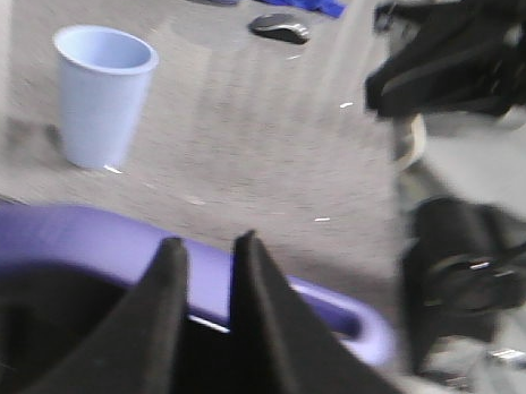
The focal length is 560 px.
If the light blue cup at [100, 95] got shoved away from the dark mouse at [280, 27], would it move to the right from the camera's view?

No.

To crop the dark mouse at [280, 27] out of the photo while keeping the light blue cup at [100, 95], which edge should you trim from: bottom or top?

Top.

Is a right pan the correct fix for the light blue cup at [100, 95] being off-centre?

No.

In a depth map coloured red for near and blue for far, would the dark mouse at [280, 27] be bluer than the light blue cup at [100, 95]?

Yes.

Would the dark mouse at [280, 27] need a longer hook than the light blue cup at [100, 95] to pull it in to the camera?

Yes.

